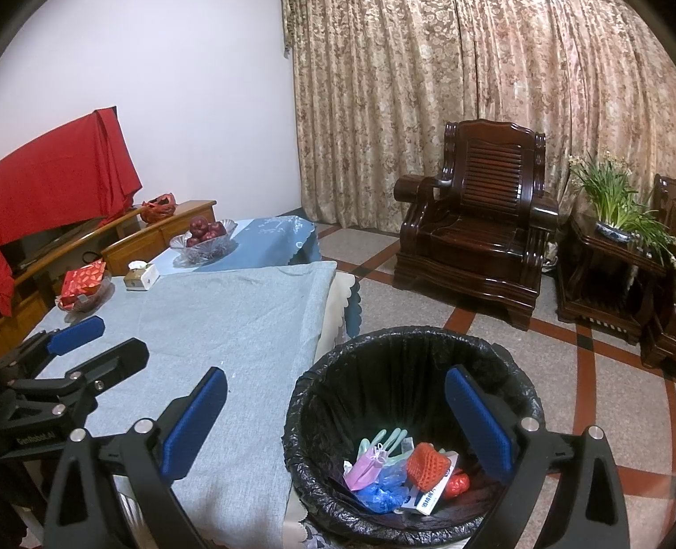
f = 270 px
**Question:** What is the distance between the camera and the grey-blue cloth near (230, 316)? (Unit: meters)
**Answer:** 0.553 m, roughly.

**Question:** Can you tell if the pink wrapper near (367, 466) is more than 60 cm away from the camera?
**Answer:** No.

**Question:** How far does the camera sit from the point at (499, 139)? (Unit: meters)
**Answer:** 1.352 m.

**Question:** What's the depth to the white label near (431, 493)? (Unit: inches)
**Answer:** I'd say 12.4 in.

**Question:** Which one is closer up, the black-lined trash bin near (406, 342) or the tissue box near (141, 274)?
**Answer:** Going with the black-lined trash bin.

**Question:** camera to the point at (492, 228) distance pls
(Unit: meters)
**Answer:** 1.371 m, roughly.

